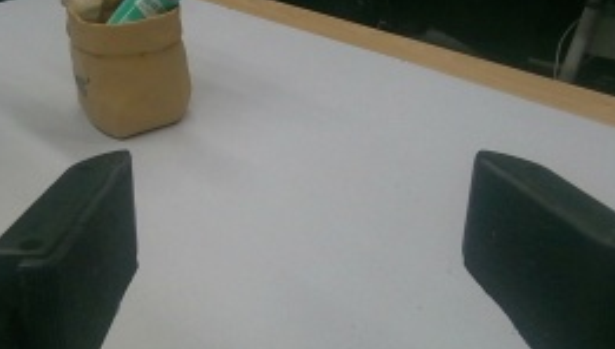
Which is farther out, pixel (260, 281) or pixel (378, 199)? pixel (378, 199)
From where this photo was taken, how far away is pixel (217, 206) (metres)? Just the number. 0.275
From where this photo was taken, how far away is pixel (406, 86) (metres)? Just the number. 0.406
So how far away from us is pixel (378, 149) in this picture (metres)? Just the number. 0.330
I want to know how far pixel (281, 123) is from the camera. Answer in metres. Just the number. 0.347
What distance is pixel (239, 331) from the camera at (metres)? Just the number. 0.212
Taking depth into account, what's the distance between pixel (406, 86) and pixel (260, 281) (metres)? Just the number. 0.229
